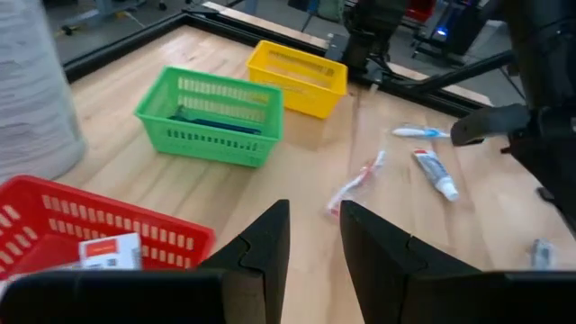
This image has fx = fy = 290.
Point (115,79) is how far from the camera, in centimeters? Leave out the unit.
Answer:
41.3
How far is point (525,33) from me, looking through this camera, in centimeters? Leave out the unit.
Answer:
23.0
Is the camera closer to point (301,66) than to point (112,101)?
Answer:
no
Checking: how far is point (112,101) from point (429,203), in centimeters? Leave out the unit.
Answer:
43.4
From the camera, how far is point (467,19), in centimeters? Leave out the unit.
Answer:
339.2
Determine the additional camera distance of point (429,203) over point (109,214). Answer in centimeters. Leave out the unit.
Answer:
16.2
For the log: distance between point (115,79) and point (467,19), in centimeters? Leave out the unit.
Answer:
410.5
